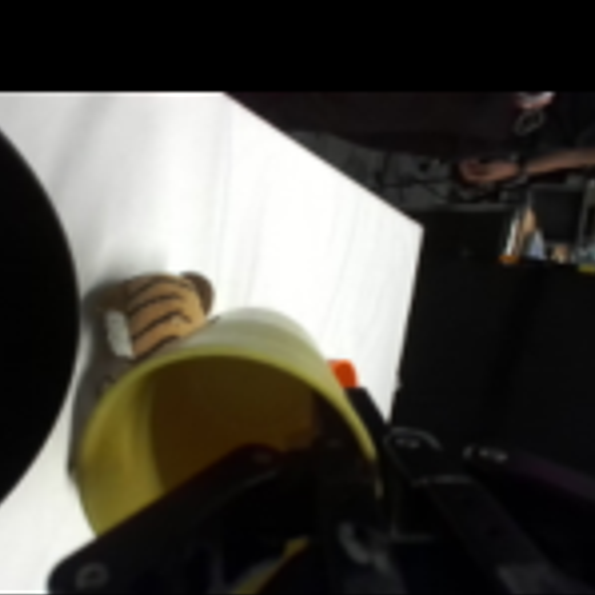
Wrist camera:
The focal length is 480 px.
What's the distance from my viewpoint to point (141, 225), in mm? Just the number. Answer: 306
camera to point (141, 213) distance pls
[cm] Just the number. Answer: 30.6
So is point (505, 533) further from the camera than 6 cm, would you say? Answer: yep
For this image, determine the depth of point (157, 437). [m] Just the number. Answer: 0.157
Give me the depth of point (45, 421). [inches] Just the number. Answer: 7.3
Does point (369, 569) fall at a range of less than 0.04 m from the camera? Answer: nope
